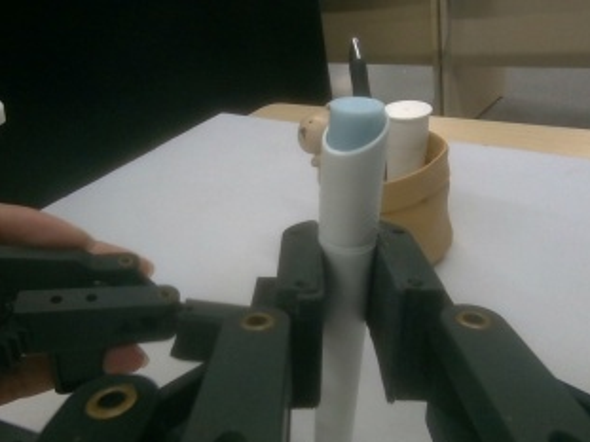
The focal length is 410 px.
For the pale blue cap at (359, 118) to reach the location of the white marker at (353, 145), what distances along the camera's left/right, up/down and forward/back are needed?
0.001 metres to the left, 0.004 metres down, 0.002 metres forward.

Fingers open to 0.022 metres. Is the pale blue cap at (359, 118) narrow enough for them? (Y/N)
Y.

